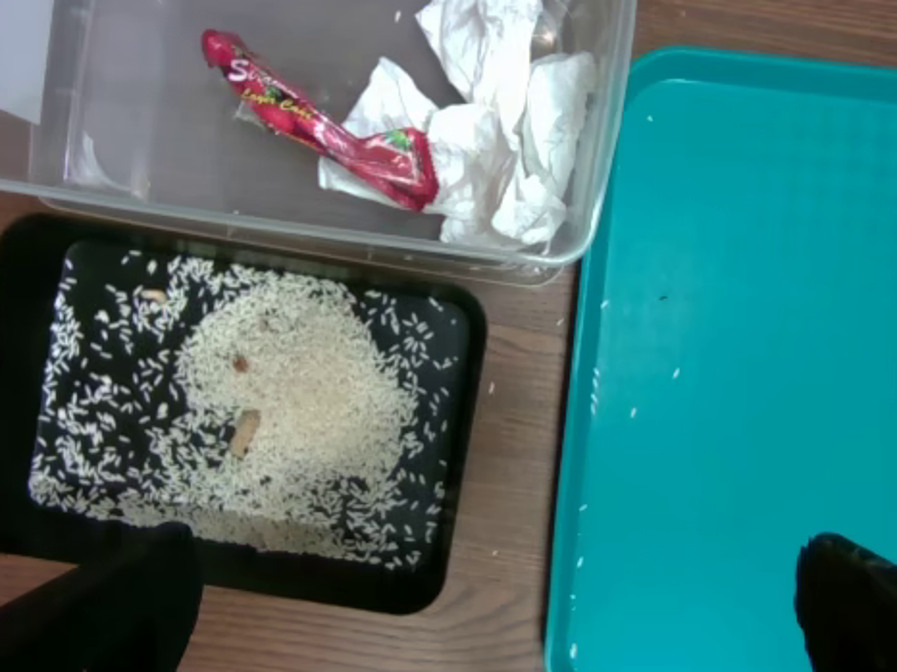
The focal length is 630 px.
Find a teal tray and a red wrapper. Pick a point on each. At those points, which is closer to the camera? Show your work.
Teal tray: at (836, 264), depth ≈ 38.5 cm
Red wrapper: at (387, 158), depth ≈ 34.3 cm
Compare the depths: 34.3 < 38.5
Closer: red wrapper
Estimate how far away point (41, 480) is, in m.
0.373
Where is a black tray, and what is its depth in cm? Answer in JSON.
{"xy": [10, 526], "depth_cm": 37.1}
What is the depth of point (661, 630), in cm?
38.6
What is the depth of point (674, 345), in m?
0.383
